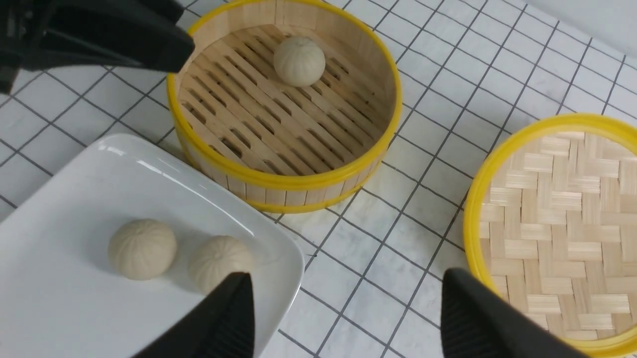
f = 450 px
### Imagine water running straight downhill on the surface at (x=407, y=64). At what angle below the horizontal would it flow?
0 degrees

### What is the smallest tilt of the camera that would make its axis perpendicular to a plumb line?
62 degrees

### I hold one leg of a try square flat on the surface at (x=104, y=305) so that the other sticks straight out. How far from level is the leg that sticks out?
89 degrees

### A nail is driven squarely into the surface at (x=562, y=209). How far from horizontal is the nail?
66 degrees

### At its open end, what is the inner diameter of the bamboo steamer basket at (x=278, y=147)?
20.2 centimeters

